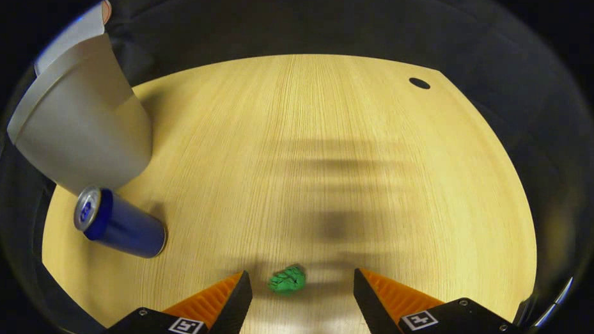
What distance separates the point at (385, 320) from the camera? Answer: 6.9 cm.
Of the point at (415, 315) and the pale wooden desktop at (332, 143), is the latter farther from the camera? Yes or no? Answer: Yes.
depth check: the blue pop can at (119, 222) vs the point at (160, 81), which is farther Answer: The point at (160, 81).
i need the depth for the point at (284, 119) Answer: 30.2 cm.
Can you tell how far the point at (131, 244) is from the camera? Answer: 14.5 cm.
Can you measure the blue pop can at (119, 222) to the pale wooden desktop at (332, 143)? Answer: 26.9 cm.
